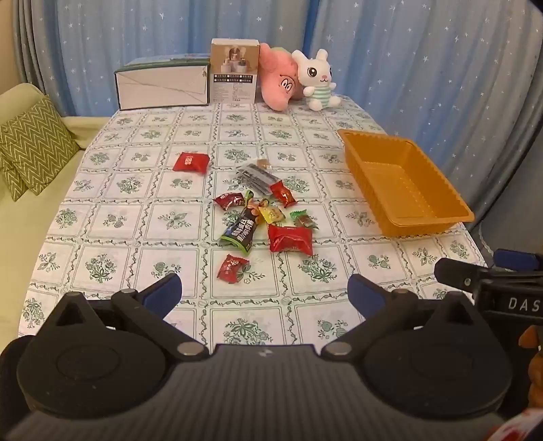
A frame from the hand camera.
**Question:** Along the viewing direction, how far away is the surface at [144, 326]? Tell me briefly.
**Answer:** The camera is separated from the surface at [144, 326] by 7 centimetres.

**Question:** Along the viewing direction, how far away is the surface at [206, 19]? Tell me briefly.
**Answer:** The camera is separated from the surface at [206, 19] by 75 centimetres.

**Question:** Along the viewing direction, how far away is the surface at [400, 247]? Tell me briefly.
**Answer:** The camera is separated from the surface at [400, 247] by 37 centimetres.

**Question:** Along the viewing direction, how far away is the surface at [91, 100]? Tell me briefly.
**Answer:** The camera is separated from the surface at [91, 100] by 99 centimetres.

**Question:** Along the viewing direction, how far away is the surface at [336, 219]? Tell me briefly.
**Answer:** The camera is separated from the surface at [336, 219] by 40 centimetres.

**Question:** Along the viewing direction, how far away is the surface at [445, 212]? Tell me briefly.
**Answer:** The camera is separated from the surface at [445, 212] by 41 centimetres.

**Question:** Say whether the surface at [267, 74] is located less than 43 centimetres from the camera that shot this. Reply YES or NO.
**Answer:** NO.

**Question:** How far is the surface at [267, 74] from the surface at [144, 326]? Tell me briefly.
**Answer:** The distance of the surface at [267, 74] from the surface at [144, 326] is about 74 centimetres.

